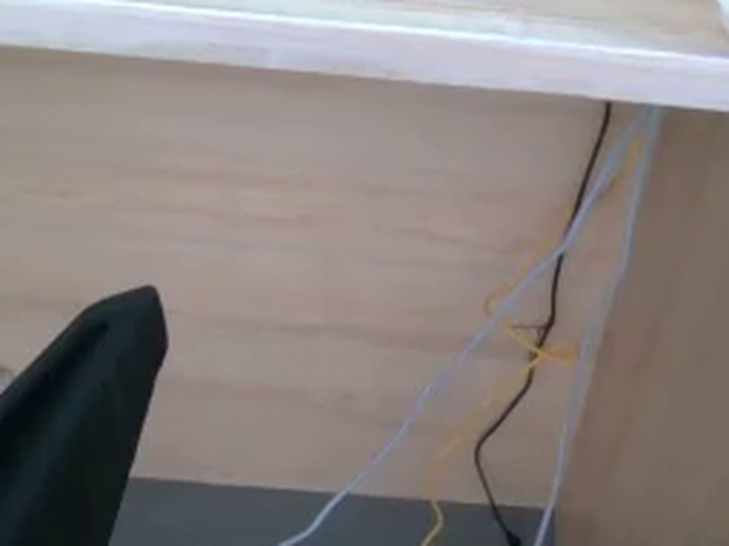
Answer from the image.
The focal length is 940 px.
For this photo, is point (x=281, y=427) or point (x=481, y=38) closer to the camera?
(A) point (x=481, y=38)
(B) point (x=281, y=427)
Answer: (A)
Quick sanity check: point (x=215, y=295) more than 600 mm out from the camera?
(A) No
(B) Yes
Answer: (B)
What is the distance between the camera and point (x=541, y=367)?
(A) 1519 mm
(B) 2135 mm
(C) 1081 mm
Answer: (C)
Find the distance between point (x=684, y=347) and the camera.
(A) 1234 mm
(B) 714 mm
Answer: (B)
Estimate the camera's range to point (x=72, y=381).
(A) 114 mm
(B) 61 mm
Answer: (A)
How far back from the lens is point (x=633, y=481)?
(A) 831 mm
(B) 518 mm
Answer: (A)
